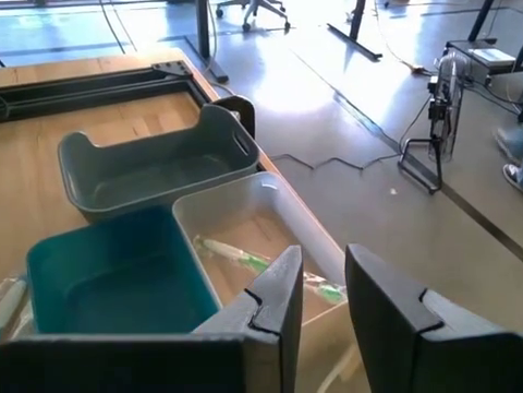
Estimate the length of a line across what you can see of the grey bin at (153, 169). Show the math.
Real span ≈ 21.1 cm
Opposite edges: (63, 182), (248, 134)
Span in pixels = √((248 − 63)² + (182 − 134)²) = 191 px
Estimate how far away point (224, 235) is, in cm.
42.1
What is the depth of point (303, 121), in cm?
222.6
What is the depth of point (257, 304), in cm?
6.7
